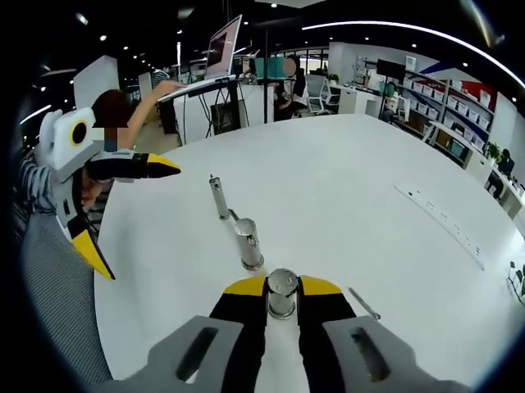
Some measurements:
Operator: What distance is the loose cotter pin at (x=362, y=303) from the camera at? Answer in inches. Tell me briefly.
Robot: About 5.7 in.
Operator: closer to camera: the spot at (x=365, y=266) or the spot at (x=174, y=69)? Tell me briefly.
Robot: The spot at (x=365, y=266), I think.
Operator: How far is the spot at (x=326, y=262) from me, looking through this camera? Answer in inches. Tell me briefly.
Robot: I'd estimate 7.5 in.
Operator: depth check: the spot at (x=285, y=143) vs the spot at (x=231, y=232), which is farther
Tell me briefly.
Robot: The spot at (x=285, y=143), by depth.
Operator: Range to the spot at (x=315, y=282)? Answer in inches. Tell me briefly.
Robot: Looks like 3.9 in.
